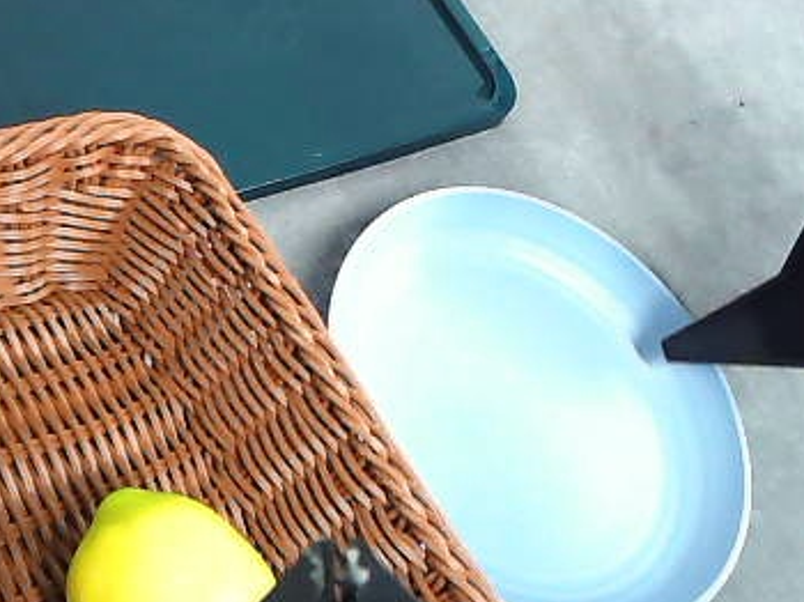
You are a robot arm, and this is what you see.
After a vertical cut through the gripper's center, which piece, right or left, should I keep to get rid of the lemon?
right

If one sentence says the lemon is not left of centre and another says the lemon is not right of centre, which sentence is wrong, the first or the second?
the first

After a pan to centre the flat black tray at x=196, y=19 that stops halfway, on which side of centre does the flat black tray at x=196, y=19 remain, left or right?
left

